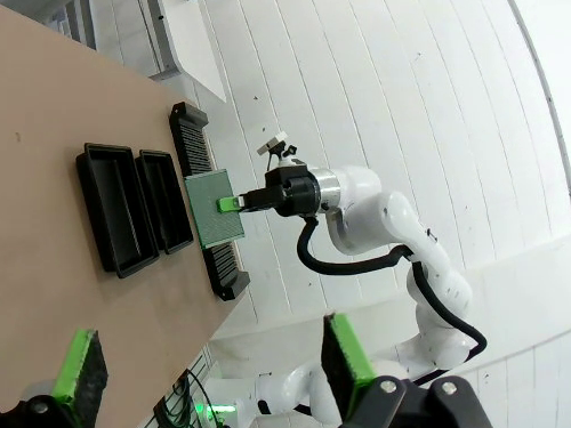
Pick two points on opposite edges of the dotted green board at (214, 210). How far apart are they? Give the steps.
Physical size: about 11.6 cm
Edges: (205, 173), (223, 242)
Size in the image = sqrt((223 - 205)^2 + (242 - 173)^2) = 71 px
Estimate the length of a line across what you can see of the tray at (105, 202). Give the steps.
Physical size: about 19.0 cm
Edges: (100, 145), (133, 272)
Size in the image = sqrt((133 - 100)^2 + (272 - 145)^2) = 131 px
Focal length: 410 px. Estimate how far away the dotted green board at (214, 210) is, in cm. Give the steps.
Depth = focal length * physical size / size in the image = 410 * 11.6 / 71 = 67.0 cm
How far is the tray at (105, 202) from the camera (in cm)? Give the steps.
Depth = focal length * physical size / size in the image = 410 * 19.0 / 131 = 59.5 cm
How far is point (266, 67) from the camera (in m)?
2.155
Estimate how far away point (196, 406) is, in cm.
96.3
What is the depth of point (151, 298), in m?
0.656
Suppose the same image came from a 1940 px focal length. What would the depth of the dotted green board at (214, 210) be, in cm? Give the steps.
Depth = focal length * physical size / size in the image = 1940 * 11.6 / 71 = 317.0 cm
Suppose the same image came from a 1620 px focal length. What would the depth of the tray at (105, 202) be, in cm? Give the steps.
Depth = focal length * physical size / size in the image = 1620 * 19.0 / 131 = 235.0 cm
